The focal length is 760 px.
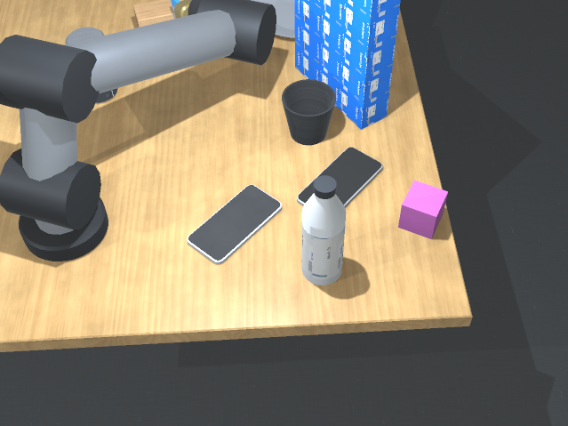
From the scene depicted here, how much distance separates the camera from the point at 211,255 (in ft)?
3.750

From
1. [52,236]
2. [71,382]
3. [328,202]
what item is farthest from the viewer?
[71,382]

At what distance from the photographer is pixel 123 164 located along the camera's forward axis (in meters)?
1.274

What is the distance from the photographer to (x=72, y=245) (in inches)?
44.44

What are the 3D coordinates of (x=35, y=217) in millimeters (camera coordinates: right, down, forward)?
(-356, 6, 1100)

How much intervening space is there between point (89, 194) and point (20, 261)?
0.504ft

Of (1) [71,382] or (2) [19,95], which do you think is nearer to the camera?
(2) [19,95]

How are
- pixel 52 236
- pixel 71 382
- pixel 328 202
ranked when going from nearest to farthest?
pixel 328 202 → pixel 52 236 → pixel 71 382

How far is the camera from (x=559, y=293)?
6.043 feet

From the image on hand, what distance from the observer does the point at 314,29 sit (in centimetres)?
129.7

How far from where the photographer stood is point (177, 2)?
52.98 inches

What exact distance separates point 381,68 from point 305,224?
35.0 centimetres

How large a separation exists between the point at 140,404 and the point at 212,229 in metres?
0.676

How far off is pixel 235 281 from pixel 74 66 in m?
0.375

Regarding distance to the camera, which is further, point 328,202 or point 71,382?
point 71,382

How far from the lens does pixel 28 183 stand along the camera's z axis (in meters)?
1.070

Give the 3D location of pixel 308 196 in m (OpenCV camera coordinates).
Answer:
(0.038, -0.026, 1.212)

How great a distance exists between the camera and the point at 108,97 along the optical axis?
1.365m

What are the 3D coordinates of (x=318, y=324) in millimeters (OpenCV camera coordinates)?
(49, 157, 1075)

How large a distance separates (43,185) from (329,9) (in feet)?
1.720

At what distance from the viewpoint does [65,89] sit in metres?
0.986

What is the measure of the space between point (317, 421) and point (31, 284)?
767 mm
